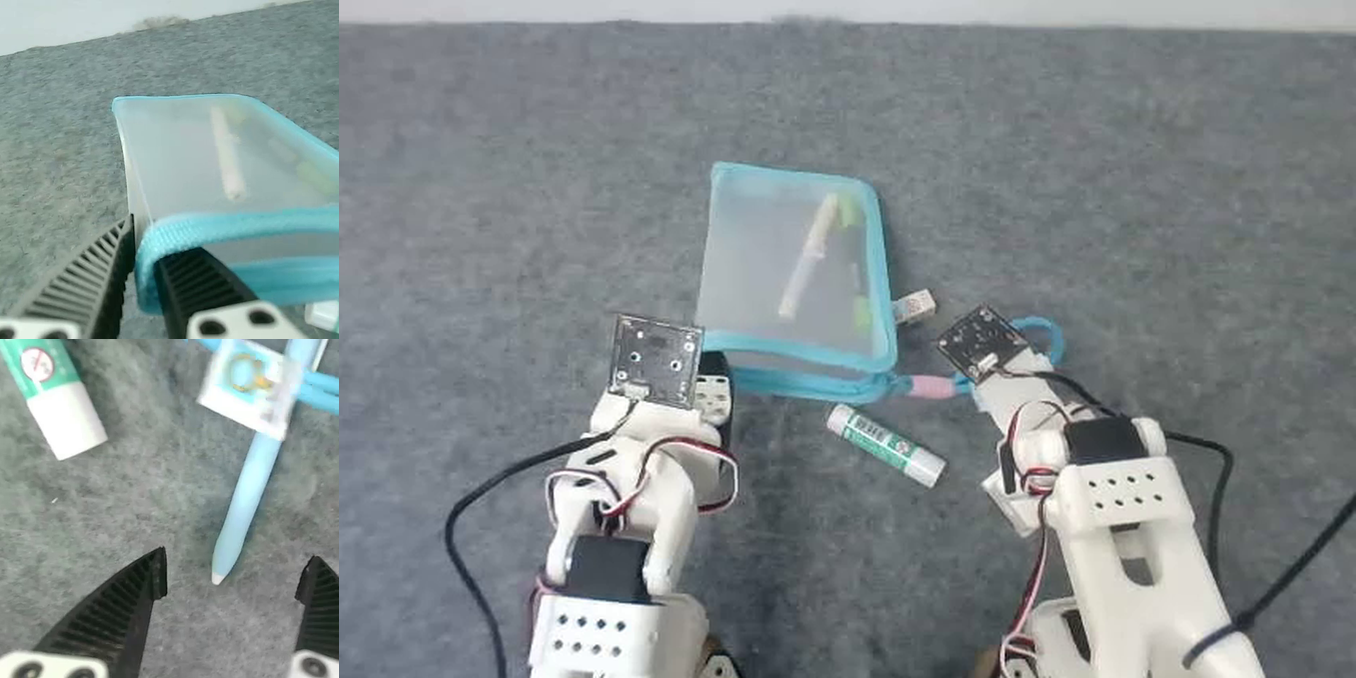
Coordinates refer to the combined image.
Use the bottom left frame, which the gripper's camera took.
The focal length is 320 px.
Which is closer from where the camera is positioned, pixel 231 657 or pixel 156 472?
pixel 156 472

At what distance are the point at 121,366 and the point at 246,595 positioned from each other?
11.2cm

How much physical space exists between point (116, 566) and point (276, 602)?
77 mm

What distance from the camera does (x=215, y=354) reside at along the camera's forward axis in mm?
115

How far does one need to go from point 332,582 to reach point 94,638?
0.076 meters

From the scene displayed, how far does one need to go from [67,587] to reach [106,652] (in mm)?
73

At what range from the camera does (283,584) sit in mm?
146

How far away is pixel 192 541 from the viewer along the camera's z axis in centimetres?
14.1

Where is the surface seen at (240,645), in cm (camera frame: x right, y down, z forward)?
(3.5, 6.8, 15.7)

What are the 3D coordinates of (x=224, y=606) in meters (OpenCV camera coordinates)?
(0.026, 0.047, 0.150)

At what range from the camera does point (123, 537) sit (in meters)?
0.140

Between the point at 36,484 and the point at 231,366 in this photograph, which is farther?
the point at 36,484

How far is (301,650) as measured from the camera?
7.8 centimetres

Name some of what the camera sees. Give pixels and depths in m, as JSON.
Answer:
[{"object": "blue pen", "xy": [248, 508], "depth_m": 0.131}]

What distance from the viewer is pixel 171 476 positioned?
0.433 feet

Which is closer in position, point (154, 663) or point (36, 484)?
point (36, 484)

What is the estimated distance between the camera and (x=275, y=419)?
11.5cm

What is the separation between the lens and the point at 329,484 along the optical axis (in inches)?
5.21
